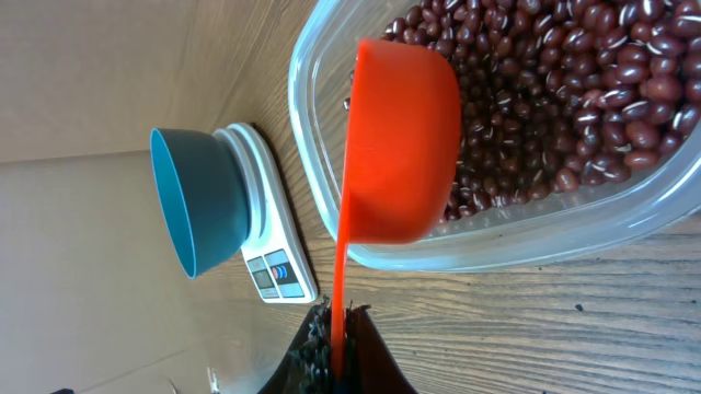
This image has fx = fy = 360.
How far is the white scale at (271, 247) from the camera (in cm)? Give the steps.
True span ≈ 21.1 cm
Opposite edges: (230, 124), (290, 302)
Span in the image = √((290 - 230)² + (302 - 124)²) = 188 px
Distance from the camera = focal length · true span / span in the image = 360 · 21.1 / 188 = 40.4 cm
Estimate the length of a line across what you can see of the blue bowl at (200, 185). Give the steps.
True span ≈ 13.8 cm
Opposite edges: (186, 131), (219, 263)
Span in the image = √((219 - 186)² + (263 - 131)²) = 136 px
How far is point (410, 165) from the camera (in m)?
0.094
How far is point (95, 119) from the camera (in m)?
0.814
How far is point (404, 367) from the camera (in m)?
0.276
